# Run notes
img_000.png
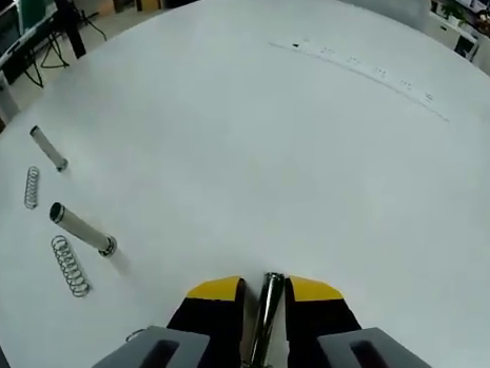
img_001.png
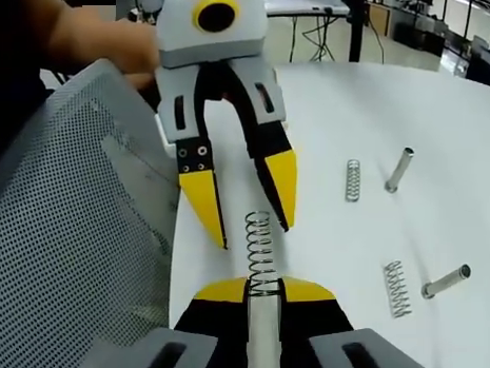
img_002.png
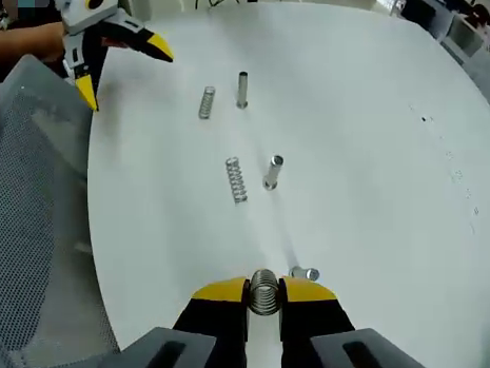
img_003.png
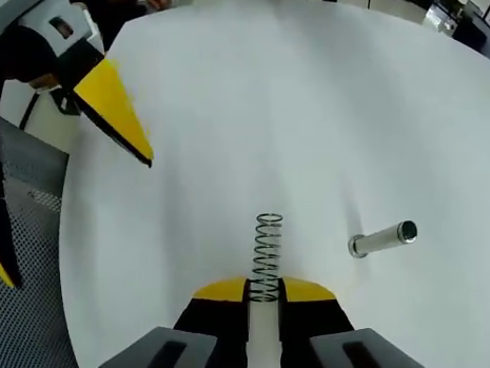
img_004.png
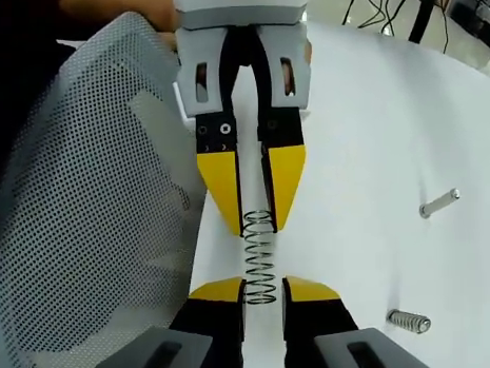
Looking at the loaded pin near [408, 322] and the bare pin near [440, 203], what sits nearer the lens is the loaded pin.
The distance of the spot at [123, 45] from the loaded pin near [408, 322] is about 13.4 in.
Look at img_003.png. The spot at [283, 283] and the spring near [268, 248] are 1.4 in apart.
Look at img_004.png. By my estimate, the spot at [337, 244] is 7.6 in from the camera.
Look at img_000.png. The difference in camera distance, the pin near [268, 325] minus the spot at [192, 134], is -3.6 in.
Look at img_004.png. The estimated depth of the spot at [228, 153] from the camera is 4.5 in.
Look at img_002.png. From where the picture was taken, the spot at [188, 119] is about 11.5 in away.
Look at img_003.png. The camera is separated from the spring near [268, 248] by 5.4 in.
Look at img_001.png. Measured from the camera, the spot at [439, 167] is 8.8 in away.
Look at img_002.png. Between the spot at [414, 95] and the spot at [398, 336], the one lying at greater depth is the spot at [414, 95].
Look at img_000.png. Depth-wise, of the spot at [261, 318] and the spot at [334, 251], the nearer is the spot at [261, 318].
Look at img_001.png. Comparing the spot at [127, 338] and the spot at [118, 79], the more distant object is the spot at [118, 79].
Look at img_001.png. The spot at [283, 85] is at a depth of 15.5 in.
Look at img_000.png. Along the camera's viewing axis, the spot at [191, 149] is 7.2 in out.
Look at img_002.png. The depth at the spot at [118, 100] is 12.2 in.
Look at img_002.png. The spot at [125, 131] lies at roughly 11.2 in from the camera.
